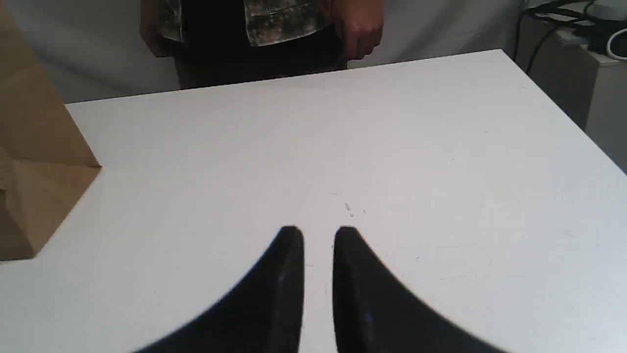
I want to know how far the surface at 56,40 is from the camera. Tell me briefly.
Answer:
The surface at 56,40 is at a depth of 80.1 centimeters.
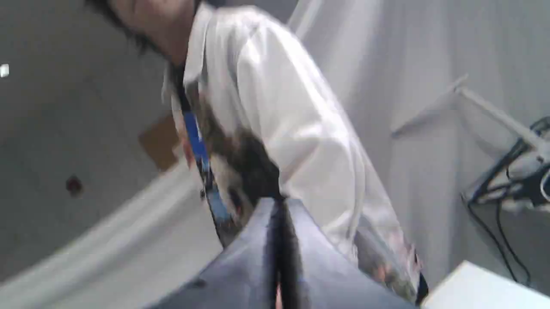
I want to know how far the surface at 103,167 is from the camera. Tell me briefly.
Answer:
The surface at 103,167 is at a depth of 264.9 centimeters.
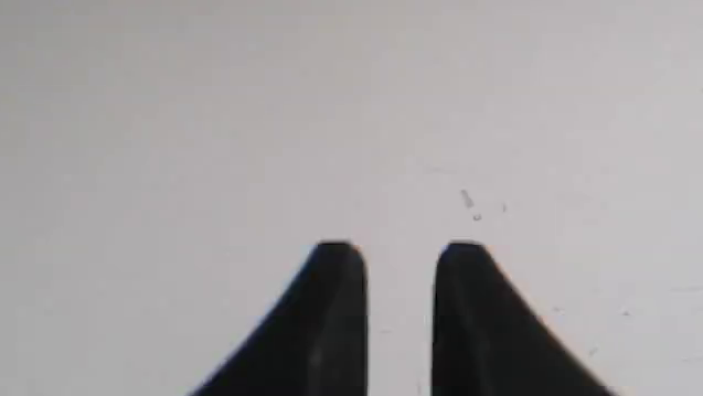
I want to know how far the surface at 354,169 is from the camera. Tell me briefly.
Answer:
The surface at 354,169 is at a depth of 42.7 centimeters.
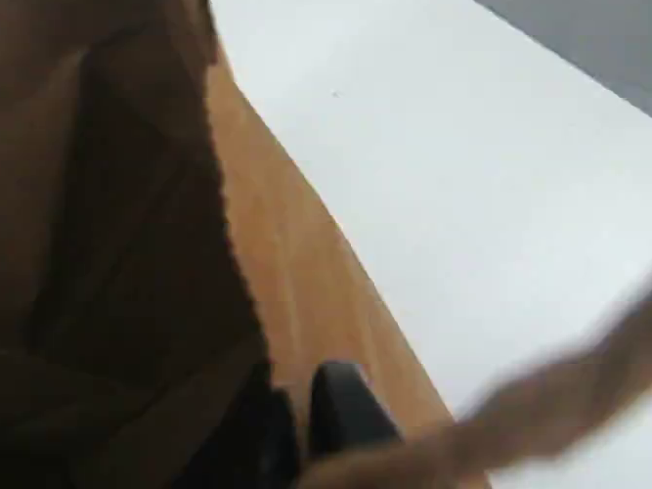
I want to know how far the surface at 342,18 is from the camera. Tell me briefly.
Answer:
The surface at 342,18 is at a depth of 50.4 centimeters.
